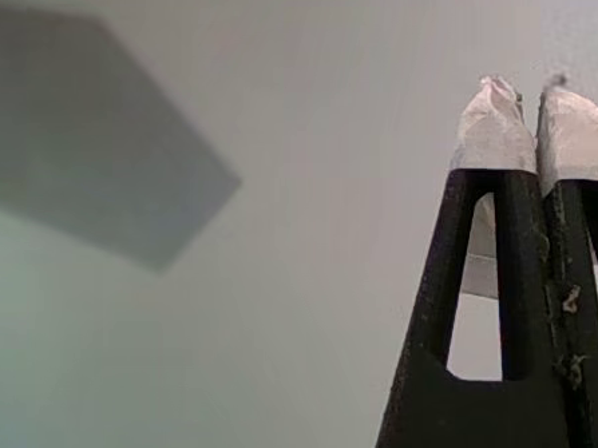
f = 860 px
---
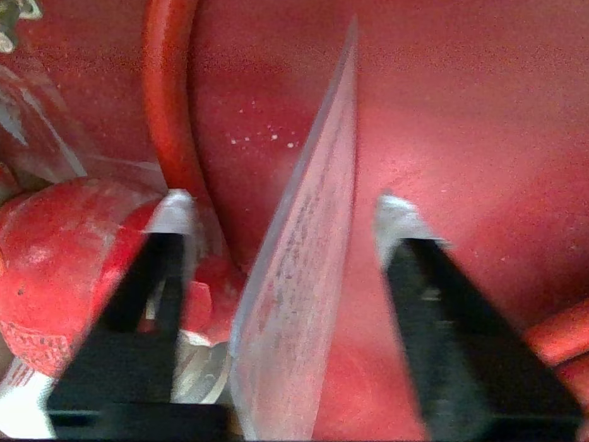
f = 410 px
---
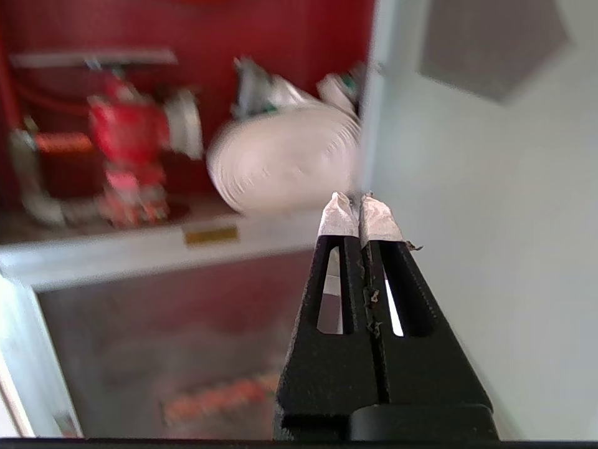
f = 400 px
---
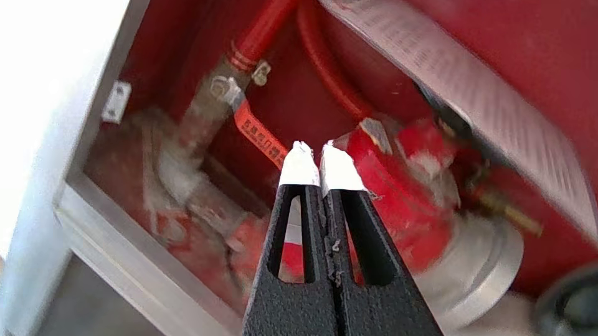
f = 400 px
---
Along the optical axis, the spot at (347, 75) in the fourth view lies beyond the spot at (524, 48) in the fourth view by 6 centimeters.
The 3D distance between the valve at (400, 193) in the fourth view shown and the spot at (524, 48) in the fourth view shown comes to 15 centimeters.
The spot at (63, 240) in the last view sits 38 centimeters from the camera.
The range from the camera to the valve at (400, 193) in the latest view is 27 centimeters.
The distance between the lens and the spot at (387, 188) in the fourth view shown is 27 centimeters.
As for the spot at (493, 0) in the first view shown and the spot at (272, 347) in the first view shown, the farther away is the spot at (272, 347) in the first view shown.
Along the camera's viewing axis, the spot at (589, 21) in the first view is 23 centimeters out.
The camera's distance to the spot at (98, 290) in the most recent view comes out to 40 centimeters.
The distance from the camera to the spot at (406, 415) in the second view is 38 centimeters.
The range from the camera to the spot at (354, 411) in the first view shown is 38 centimeters.
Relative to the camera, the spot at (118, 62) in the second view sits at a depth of 20 centimeters.
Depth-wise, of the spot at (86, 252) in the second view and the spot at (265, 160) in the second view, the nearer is the spot at (86, 252) in the second view.
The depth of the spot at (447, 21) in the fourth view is 33 centimeters.
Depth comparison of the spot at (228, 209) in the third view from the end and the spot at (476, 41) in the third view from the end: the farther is the spot at (228, 209) in the third view from the end.
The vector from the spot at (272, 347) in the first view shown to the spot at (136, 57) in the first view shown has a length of 13 centimeters.
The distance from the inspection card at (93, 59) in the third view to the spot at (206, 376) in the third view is 62 centimeters.
